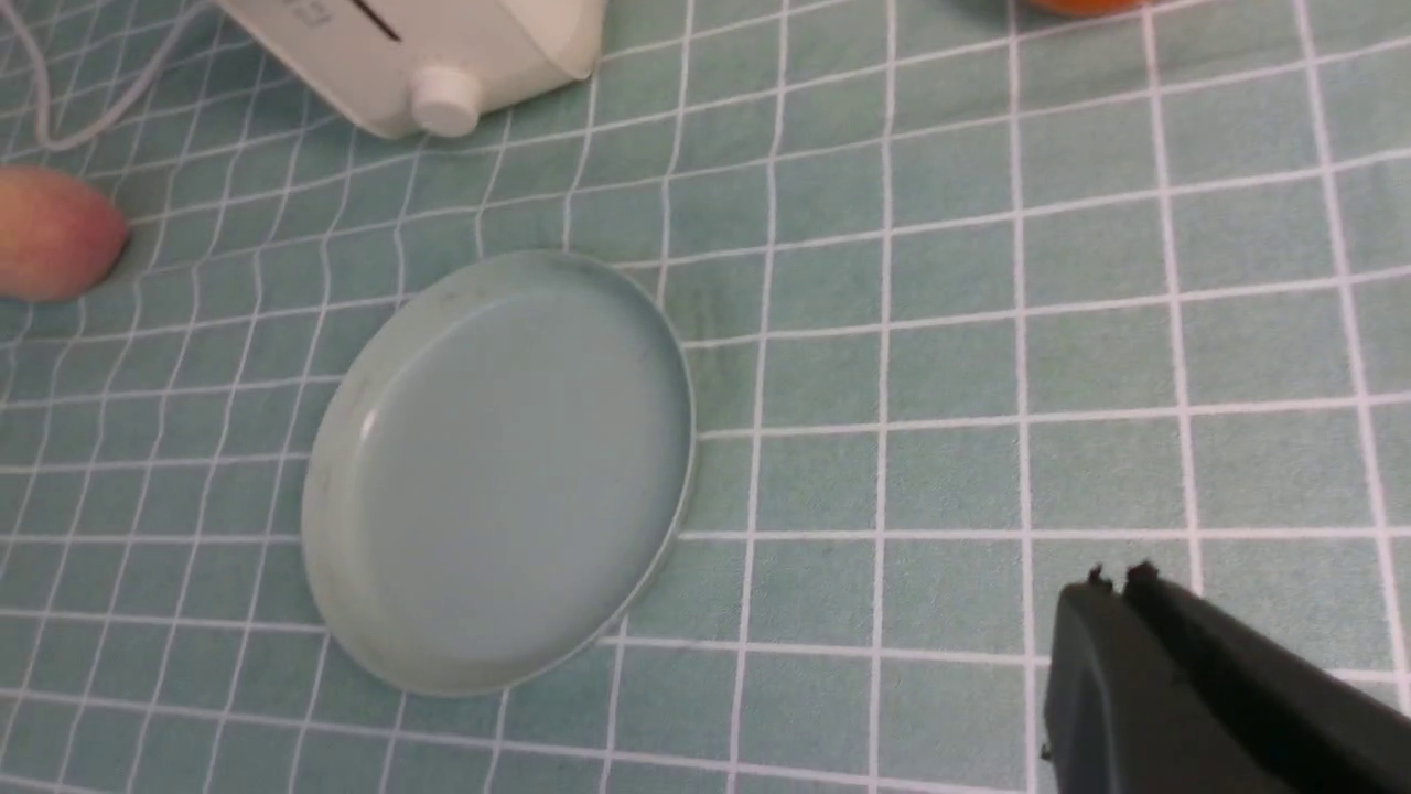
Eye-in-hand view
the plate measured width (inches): 7.4
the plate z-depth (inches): 16.5
